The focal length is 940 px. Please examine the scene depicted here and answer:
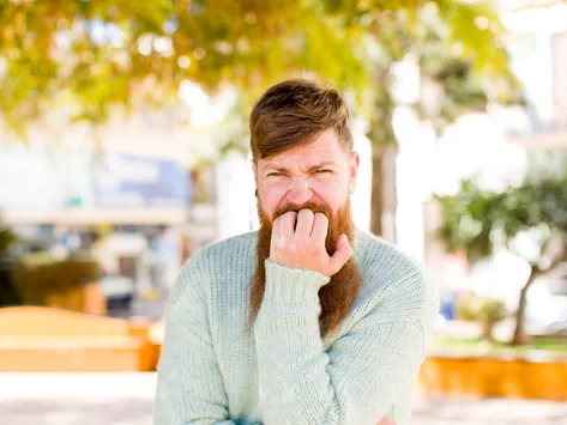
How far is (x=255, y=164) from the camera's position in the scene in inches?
79.1

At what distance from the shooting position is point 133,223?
33.6 metres

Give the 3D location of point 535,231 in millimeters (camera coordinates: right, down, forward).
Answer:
(4437, 338, 16681)

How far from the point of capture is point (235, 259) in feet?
7.07

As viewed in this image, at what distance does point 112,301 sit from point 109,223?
706cm

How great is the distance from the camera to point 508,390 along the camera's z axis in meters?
8.33

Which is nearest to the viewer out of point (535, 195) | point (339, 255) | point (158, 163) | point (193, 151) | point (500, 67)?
point (339, 255)

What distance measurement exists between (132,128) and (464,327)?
16.2 meters

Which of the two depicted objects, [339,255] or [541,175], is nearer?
[339,255]

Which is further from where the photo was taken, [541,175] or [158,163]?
[158,163]

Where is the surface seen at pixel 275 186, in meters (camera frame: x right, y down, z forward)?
(-0.02, -0.05, 1.93)

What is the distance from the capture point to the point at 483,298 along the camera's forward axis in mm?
20131

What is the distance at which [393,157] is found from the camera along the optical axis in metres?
24.3

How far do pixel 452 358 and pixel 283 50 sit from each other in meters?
3.52

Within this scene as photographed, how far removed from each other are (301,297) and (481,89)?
15.9m

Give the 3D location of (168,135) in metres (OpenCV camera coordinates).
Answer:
(-4.21, -2.80, 34.29)

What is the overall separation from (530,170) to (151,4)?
12373 mm

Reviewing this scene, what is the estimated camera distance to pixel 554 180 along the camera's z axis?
16.7 meters

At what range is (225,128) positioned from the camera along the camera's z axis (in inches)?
809

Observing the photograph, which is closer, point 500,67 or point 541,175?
point 500,67

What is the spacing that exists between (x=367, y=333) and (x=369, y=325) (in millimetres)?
19

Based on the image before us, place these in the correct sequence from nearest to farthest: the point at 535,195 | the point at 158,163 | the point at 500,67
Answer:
the point at 500,67 < the point at 535,195 < the point at 158,163

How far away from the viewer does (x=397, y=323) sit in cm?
198
